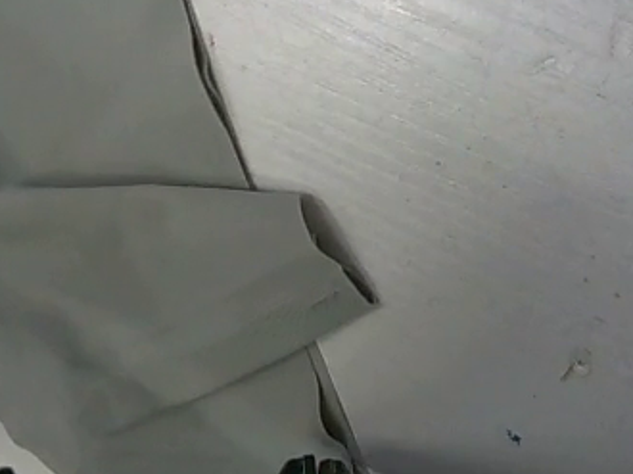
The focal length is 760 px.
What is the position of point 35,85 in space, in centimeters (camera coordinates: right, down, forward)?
(-6.2, -3.3, 17.1)

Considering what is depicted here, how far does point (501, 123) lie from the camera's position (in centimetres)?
10.6

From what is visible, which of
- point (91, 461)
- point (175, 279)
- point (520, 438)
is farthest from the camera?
point (91, 461)

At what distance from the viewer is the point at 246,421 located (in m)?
0.167

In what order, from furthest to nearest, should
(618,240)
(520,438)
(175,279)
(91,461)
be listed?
(91,461), (175,279), (520,438), (618,240)

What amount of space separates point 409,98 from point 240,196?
0.041m

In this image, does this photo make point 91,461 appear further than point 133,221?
Yes

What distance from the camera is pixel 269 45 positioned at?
0.127 m

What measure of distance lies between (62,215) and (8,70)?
36mm

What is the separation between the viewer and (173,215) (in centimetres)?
15.4

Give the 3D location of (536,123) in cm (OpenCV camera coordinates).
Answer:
(3.0, -1.5, 10.3)

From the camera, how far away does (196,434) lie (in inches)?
7.07

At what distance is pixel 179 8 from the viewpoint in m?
0.136

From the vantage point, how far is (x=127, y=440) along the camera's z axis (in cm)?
20.0

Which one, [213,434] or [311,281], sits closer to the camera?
[311,281]

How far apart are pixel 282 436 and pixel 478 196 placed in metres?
0.076

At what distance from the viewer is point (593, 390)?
0.369 feet

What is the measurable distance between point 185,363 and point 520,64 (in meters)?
0.102

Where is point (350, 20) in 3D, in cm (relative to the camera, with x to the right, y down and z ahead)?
(0.5, -3.2, 11.6)

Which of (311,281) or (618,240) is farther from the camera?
(311,281)

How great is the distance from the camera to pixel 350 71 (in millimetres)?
119

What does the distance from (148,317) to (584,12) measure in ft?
0.368

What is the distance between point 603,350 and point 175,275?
8.7 cm
